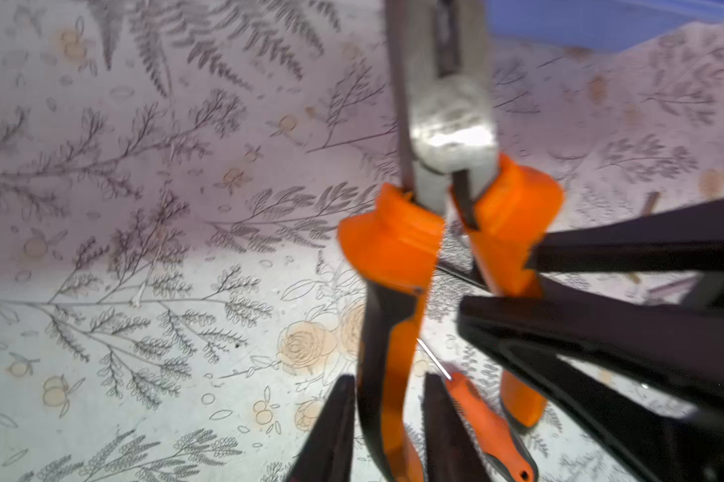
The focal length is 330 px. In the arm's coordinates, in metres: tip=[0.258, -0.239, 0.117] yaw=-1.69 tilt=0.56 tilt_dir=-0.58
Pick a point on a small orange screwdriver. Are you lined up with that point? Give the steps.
Small orange screwdriver: at (501, 446)
Where the gripper would land: (336, 295)
Gap right in the picture ≈ 0.105 m
Gap up in the picture ≈ -0.093 m
Picture right, in the arm's axes = (cos(yaw), sin(yaw)) = (cos(-1.69), sin(-1.69)) = (-0.119, -0.993)
Picture up, in the arm's axes = (-sin(yaw), cos(yaw)) = (0.993, -0.119)
Move = gap right × picture right + gap up × picture up = 0.105 × (-0.119, -0.993) + (-0.093) × (0.993, -0.119) = (-0.105, -0.093) m
New position = tip + move = (0.258, -0.239) + (-0.105, -0.093) = (0.153, -0.332) m
Distance to move = √((-0.105)² + (-0.093)²) = 0.140 m
Lined up (within 0.02 m)? 0.140 ≥ 0.02, so no
